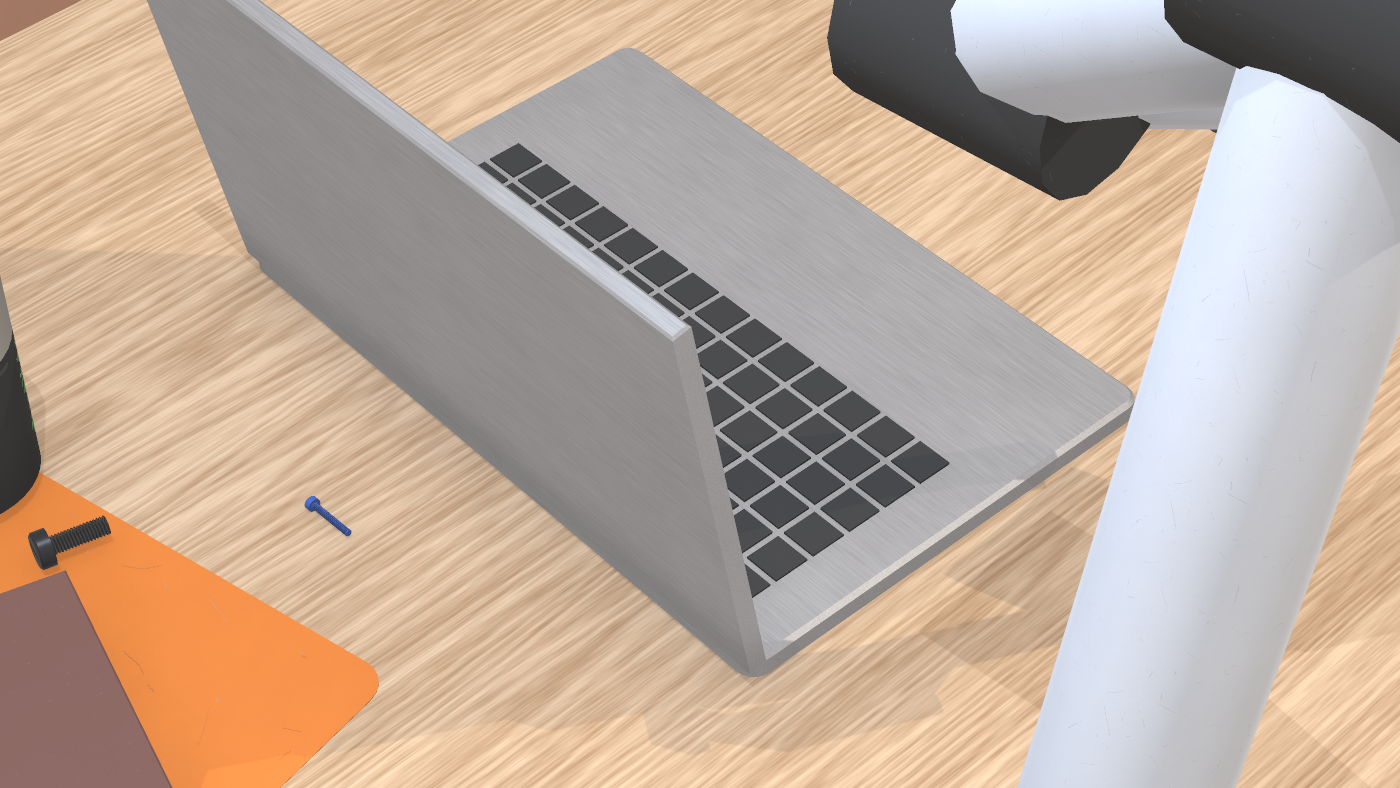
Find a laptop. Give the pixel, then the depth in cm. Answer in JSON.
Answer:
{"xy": [600, 379], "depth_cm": 95.9}

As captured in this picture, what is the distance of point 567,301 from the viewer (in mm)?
936

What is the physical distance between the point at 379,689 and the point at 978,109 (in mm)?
381

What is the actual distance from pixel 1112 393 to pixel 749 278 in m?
0.16

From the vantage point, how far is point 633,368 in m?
0.93

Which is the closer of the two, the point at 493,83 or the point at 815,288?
the point at 815,288

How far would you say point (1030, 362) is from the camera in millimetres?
1147

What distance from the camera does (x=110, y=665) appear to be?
40.13 inches

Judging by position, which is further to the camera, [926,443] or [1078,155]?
[926,443]

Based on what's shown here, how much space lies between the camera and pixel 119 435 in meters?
1.13

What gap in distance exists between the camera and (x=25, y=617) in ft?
3.40

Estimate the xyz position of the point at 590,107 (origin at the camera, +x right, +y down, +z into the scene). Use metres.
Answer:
(-0.049, -0.127, 1.265)

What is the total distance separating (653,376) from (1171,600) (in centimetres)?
28.5

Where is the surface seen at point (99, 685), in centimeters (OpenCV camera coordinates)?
(-21.3, 10.4, 101.3)

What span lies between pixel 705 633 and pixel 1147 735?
0.37m

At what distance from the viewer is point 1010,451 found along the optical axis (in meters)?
1.11

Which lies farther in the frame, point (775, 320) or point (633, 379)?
point (775, 320)

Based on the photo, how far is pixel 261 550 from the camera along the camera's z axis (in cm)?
108.9
